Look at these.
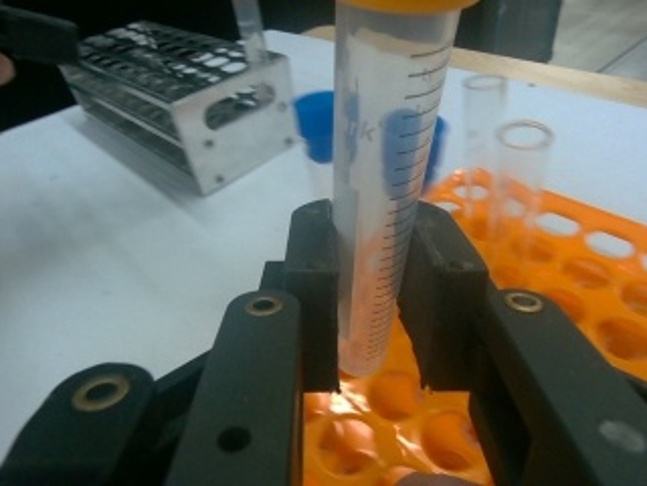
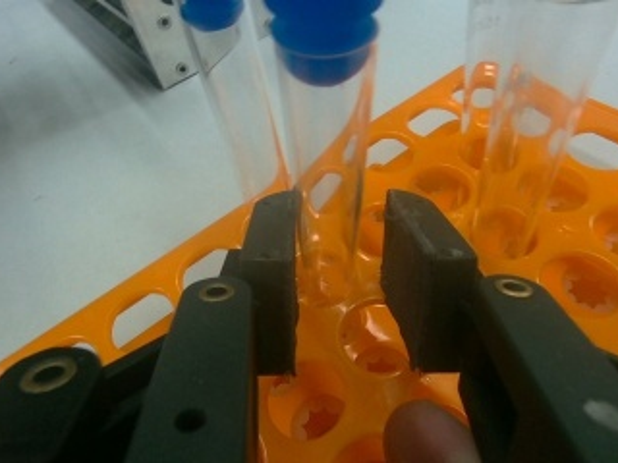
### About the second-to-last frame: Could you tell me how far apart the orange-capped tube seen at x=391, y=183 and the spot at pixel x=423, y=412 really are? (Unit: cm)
9.6 centimetres

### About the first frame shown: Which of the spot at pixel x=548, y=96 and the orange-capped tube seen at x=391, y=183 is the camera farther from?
the spot at pixel x=548, y=96

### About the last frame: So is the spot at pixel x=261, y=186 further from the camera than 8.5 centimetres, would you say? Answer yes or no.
yes

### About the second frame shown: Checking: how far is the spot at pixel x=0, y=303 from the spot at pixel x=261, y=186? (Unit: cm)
15.5 centimetres

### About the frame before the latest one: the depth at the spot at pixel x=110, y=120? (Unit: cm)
41.2 centimetres

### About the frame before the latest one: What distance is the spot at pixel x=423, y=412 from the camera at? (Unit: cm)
13.9 centimetres

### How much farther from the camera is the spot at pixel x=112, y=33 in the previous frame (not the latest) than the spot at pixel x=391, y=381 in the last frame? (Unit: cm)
35.3 centimetres

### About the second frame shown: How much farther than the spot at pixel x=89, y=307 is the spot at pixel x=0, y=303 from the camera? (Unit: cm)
6.9 centimetres

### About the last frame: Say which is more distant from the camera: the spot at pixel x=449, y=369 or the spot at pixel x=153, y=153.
the spot at pixel x=153, y=153

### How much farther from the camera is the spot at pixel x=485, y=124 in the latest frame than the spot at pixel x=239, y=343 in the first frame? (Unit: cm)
7.5 centimetres

